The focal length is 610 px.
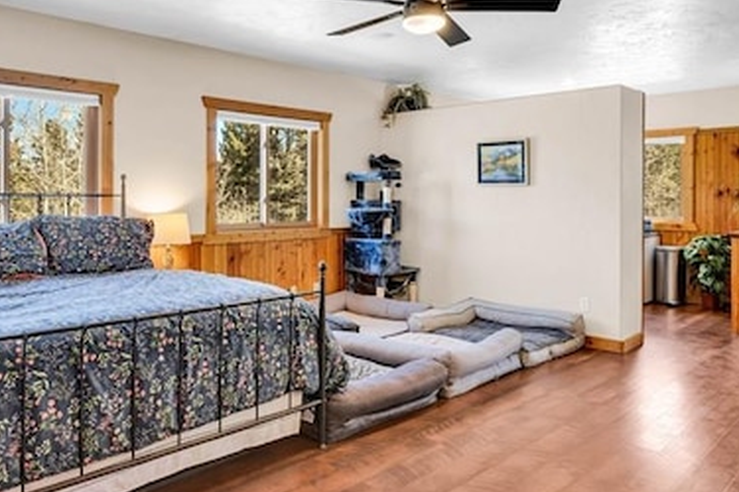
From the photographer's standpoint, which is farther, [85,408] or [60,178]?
[60,178]

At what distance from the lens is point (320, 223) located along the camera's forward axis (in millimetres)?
6803

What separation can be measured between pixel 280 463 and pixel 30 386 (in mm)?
1385

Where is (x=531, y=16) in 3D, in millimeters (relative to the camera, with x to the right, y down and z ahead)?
(1270, -1822, 4789)

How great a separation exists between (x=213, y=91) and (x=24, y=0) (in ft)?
6.00

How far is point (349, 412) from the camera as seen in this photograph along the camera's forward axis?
3535mm

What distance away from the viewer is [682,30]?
525 centimetres

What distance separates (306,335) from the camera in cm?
336

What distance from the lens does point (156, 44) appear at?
5.22 metres

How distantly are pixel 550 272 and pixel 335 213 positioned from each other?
7.82 ft

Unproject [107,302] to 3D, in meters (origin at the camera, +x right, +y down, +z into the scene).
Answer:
(-1.31, 0.27, 3.04)

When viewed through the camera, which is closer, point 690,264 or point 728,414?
point 728,414

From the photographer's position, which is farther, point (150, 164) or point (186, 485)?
point (150, 164)

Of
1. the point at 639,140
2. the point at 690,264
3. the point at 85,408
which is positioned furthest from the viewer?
the point at 690,264

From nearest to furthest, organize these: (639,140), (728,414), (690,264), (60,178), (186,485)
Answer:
(186,485) → (728,414) → (60,178) → (639,140) → (690,264)

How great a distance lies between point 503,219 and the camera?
20.8 feet

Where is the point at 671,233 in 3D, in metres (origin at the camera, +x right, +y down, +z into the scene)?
(4.05, -0.20, 8.51)

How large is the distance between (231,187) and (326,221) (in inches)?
49.0

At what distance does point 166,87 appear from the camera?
17.5ft

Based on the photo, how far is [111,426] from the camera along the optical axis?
2.57 metres

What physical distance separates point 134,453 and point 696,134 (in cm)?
801

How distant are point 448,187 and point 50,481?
16.8ft

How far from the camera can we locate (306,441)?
355 centimetres
